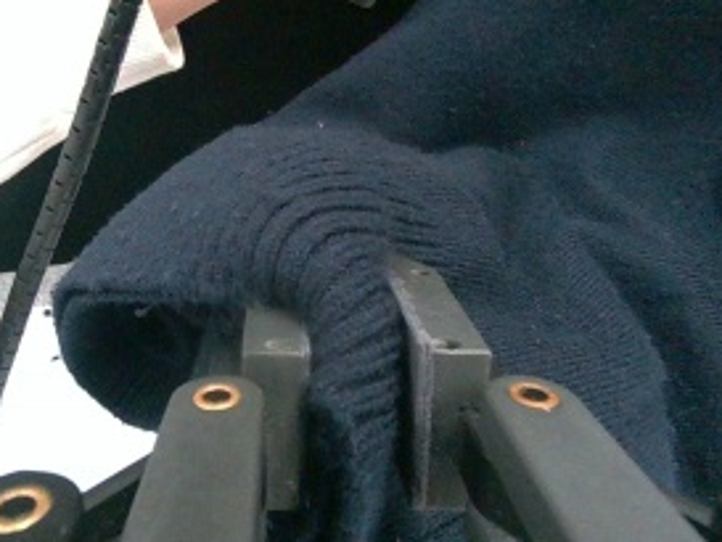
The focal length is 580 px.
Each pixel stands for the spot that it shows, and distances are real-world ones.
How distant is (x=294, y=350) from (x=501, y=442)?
0.029m

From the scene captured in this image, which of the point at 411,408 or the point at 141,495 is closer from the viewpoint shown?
the point at 141,495

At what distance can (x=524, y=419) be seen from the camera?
0.071 meters

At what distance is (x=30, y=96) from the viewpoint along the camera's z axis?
0.232m

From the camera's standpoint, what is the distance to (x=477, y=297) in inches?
5.17

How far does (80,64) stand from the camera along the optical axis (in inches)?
9.16

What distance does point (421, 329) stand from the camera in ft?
0.277

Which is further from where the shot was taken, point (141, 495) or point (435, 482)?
point (435, 482)

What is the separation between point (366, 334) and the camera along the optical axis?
8.9 centimetres

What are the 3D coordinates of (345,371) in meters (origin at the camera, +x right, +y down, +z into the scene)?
(-0.003, 0.015, 0.085)

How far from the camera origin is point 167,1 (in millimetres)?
225

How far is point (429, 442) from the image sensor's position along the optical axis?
0.081 m

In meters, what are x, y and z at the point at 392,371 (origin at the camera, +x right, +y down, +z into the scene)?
(0.004, 0.015, 0.088)

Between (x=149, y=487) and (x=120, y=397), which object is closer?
(x=149, y=487)

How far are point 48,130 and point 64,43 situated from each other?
4.0 cm

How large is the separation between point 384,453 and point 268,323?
0.084 feet

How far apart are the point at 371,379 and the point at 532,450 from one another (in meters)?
0.027
